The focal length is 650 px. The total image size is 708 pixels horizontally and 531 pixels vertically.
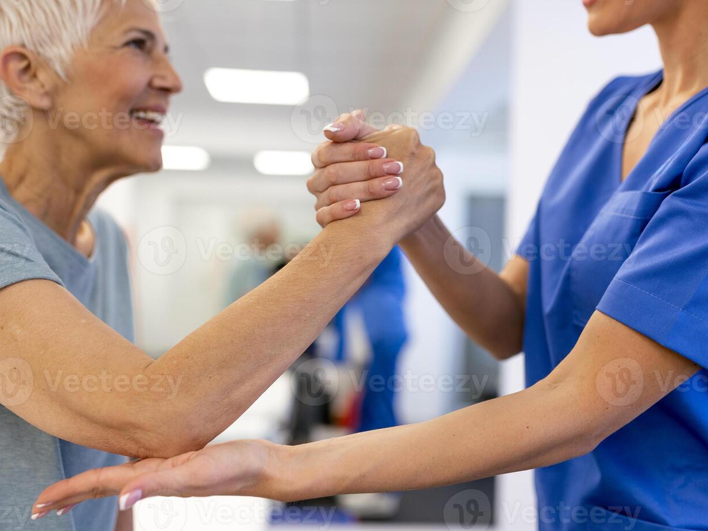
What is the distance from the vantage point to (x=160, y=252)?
22.1 ft

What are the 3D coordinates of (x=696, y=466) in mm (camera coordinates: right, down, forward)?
(460, 270, 869)

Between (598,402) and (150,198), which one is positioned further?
(150,198)

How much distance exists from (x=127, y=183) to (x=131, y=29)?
7.28 meters

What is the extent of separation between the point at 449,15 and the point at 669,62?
3080 mm

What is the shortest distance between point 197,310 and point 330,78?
5053mm

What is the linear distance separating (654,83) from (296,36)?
11.4ft

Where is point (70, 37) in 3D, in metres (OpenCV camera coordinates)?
(-0.51, -0.41, 1.17)

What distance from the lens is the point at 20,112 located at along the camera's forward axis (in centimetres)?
119

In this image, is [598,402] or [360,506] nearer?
[598,402]

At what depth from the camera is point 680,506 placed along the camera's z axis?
0.87 metres

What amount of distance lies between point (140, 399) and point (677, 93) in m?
0.92

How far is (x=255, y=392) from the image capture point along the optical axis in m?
0.81

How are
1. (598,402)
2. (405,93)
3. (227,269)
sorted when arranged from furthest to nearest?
(227,269) > (405,93) > (598,402)

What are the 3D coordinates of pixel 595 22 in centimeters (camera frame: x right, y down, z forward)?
(39, -39, 104)

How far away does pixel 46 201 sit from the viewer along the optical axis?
1167 mm

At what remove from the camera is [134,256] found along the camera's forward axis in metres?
7.10

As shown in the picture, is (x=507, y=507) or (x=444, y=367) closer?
(x=507, y=507)

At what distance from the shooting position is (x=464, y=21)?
366cm

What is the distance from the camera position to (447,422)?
86 cm

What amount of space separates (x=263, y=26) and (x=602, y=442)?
12.4 feet

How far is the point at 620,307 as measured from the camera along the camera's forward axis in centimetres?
80

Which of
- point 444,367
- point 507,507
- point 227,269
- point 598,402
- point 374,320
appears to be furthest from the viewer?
point 227,269
